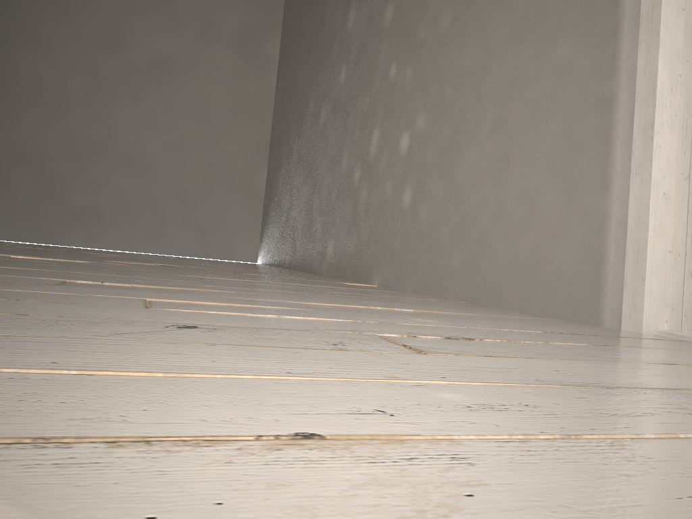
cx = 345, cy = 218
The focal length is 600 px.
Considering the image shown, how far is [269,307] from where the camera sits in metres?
1.12

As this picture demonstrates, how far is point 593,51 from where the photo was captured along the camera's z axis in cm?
152

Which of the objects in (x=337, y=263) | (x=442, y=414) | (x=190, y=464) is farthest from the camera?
(x=337, y=263)

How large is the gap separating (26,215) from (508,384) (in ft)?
17.2

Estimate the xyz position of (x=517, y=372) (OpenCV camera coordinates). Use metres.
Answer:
(0.18, 0.16, 0.63)

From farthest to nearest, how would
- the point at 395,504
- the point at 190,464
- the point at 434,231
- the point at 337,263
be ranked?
the point at 337,263, the point at 434,231, the point at 190,464, the point at 395,504

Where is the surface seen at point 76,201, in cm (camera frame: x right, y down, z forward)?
(-230, -15, 509)

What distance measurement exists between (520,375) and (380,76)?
99.3 inches

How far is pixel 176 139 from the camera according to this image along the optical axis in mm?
5375

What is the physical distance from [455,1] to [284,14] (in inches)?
144

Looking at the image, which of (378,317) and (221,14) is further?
(221,14)

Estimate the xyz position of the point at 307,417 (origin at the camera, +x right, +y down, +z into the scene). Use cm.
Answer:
(-2, 12, 37)

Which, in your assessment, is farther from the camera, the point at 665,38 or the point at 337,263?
the point at 337,263

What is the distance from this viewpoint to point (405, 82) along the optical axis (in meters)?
2.67

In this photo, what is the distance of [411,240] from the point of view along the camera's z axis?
2.42 metres

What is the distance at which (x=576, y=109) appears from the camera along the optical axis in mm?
1561

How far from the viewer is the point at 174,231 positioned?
5341 mm

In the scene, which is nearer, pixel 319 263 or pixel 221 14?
pixel 319 263

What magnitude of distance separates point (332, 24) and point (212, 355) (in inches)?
146

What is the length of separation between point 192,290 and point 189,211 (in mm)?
4166

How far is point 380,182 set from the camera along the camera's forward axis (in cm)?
282

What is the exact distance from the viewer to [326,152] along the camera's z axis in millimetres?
3766

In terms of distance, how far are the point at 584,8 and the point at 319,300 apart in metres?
1.03
